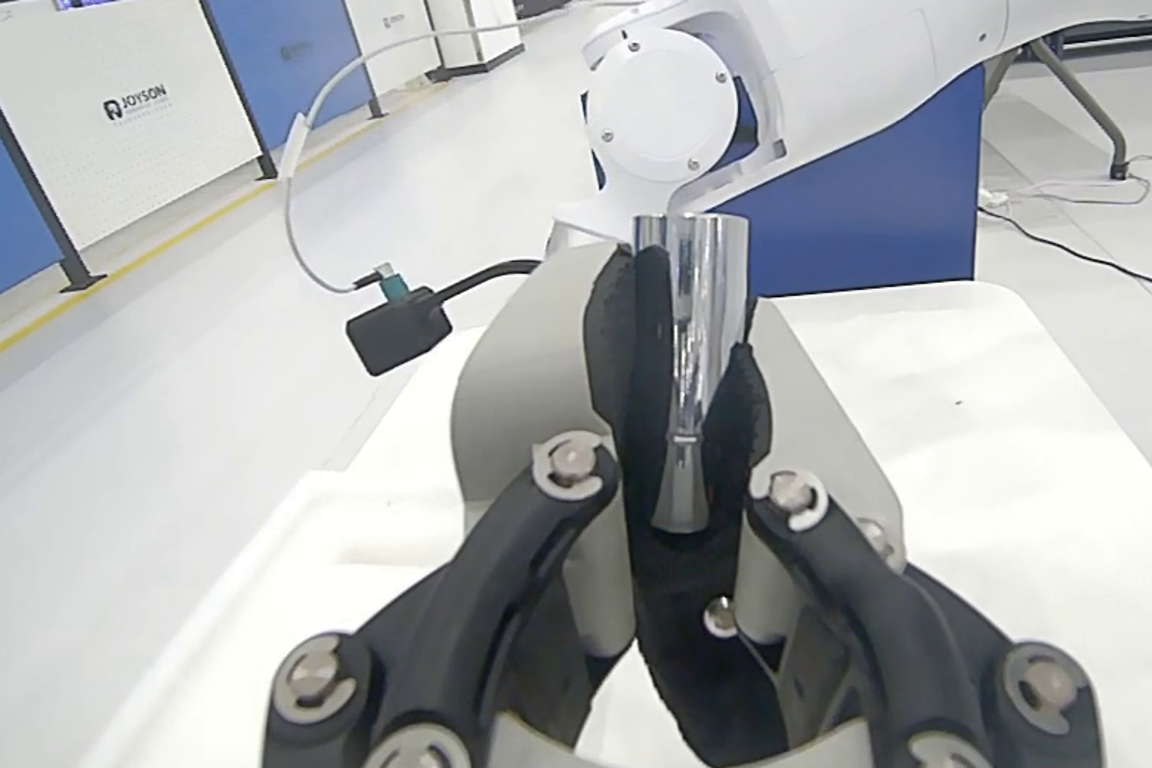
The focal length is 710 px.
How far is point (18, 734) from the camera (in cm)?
107.0
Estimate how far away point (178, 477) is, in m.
1.64
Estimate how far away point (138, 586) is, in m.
1.34
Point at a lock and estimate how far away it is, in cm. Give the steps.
Location: (697, 305)
Opposite edges: (690, 213), (696, 530)
Span in pixels = sqrt((696 - 690)**2 + (530 - 213)**2) = 317 px
True span ~ 4.9 cm
Distance = focal length * true span / span in pixels = 710 * 4.9 / 317 = 11.0 cm
